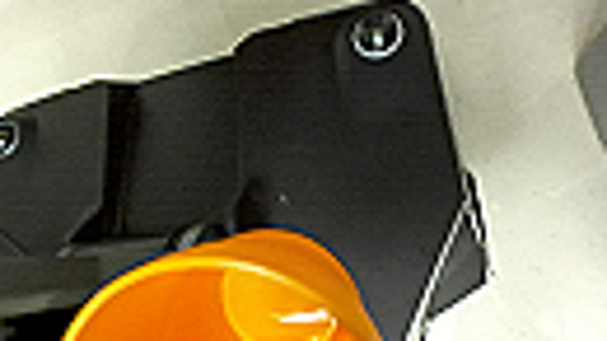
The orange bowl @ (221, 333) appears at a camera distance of 156 mm.
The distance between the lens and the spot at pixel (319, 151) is 454 mm.
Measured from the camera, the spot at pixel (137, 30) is 945 mm away.
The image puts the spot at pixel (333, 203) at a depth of 433 mm.
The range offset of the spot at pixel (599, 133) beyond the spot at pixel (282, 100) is 145 mm.
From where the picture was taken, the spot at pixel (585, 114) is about 655 mm away.
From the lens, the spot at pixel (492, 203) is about 667 mm away.
